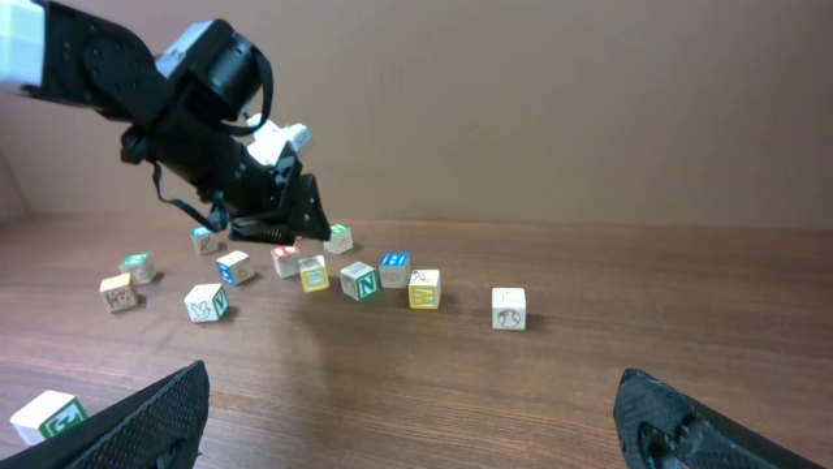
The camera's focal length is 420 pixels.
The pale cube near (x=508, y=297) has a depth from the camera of 0.398 metres.
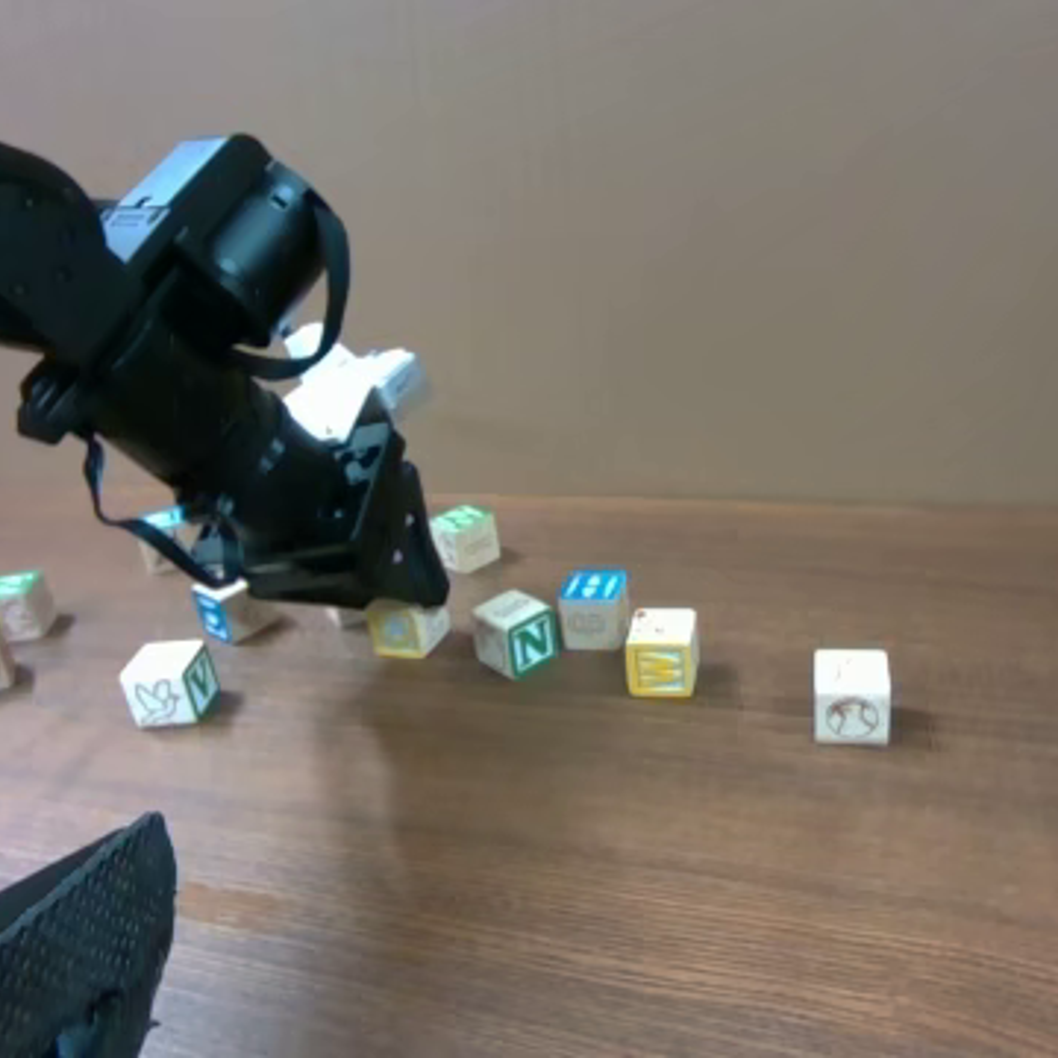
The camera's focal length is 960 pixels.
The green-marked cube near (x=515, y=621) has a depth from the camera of 0.464 metres.
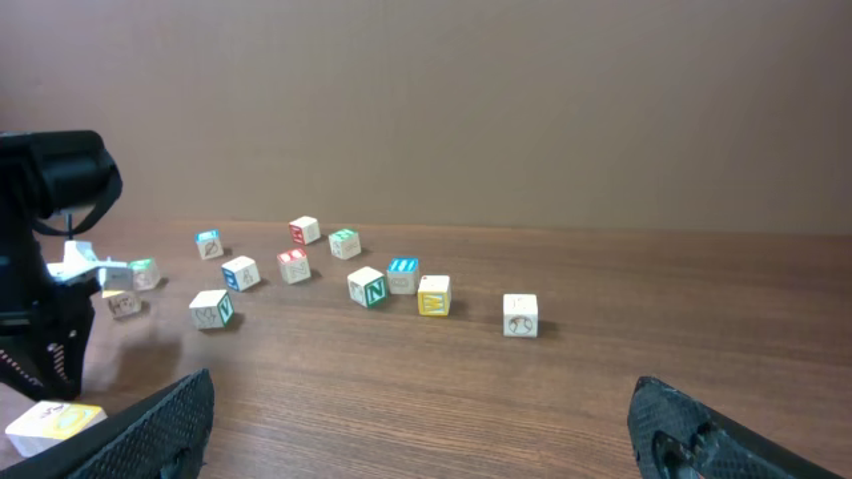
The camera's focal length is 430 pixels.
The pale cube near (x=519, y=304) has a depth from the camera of 0.398 metres.
